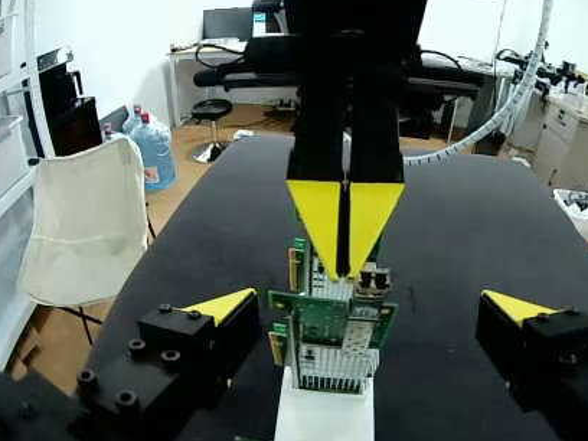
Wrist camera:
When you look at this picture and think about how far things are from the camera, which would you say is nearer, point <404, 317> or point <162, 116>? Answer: point <404, 317>
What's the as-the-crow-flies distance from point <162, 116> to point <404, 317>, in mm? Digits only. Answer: 2868
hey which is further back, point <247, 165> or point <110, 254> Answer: point <110, 254>
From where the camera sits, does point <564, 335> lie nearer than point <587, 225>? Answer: Yes.
